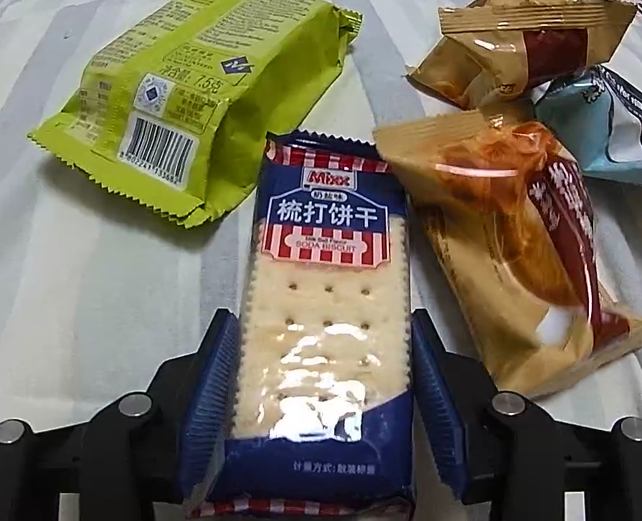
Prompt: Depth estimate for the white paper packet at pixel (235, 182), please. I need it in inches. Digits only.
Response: not in frame

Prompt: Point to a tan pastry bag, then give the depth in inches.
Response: (516, 258), 4.5 in

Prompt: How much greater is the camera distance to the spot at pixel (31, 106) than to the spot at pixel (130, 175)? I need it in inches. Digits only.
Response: 1.6

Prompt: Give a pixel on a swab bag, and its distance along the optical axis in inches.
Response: not in the image

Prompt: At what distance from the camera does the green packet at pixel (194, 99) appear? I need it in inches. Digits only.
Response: 5.0

